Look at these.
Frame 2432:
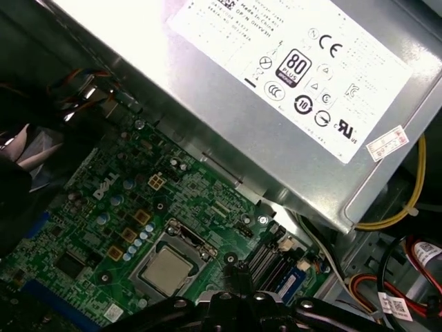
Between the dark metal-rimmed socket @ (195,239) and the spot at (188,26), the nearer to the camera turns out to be the spot at (188,26).
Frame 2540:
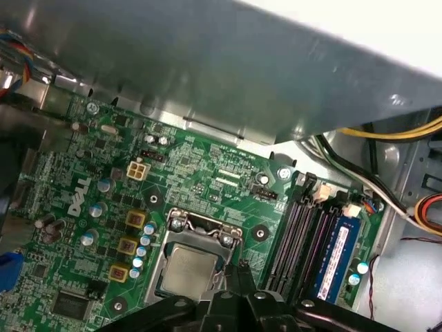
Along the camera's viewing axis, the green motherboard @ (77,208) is 7 inches out.
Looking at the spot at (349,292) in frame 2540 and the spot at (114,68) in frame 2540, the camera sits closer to the spot at (114,68) in frame 2540.
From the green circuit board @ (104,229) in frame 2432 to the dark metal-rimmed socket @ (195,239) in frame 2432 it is 3 inches.
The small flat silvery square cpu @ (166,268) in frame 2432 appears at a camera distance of 9 inches.
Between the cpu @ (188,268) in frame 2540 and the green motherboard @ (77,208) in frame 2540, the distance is 3 inches.
